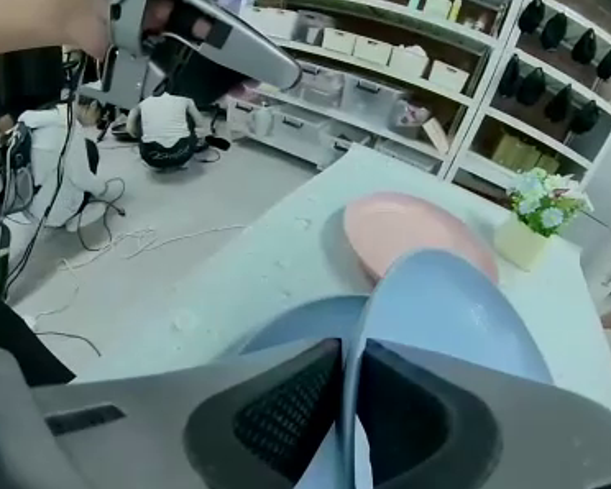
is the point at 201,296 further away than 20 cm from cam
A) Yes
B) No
A)
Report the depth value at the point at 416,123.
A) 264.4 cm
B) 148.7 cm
B)
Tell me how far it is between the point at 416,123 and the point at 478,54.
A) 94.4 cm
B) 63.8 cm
A)
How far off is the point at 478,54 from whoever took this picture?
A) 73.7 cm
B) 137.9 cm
B)
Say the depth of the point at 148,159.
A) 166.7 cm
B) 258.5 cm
A)
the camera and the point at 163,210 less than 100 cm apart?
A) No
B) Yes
A)
